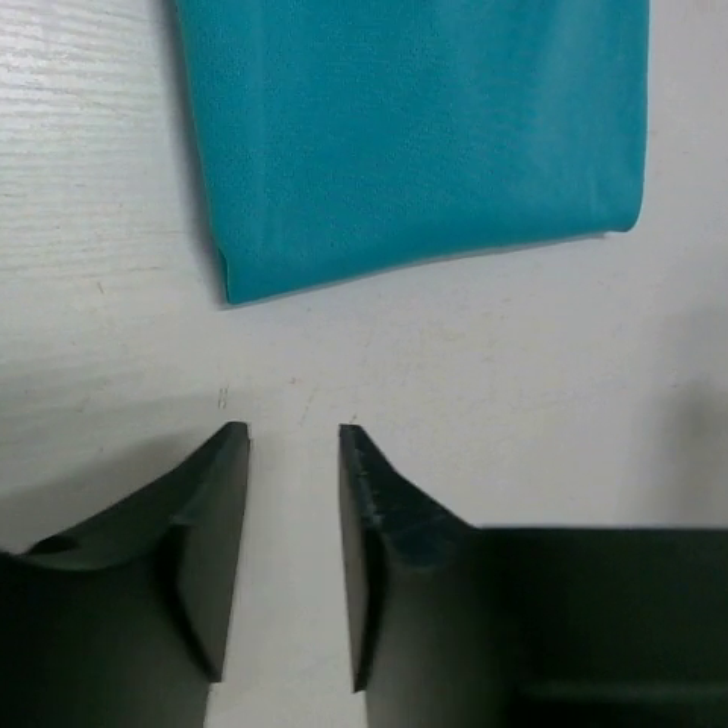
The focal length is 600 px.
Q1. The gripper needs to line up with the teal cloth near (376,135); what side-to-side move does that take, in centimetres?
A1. right 2.4

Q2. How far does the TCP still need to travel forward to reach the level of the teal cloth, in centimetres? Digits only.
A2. 8.7

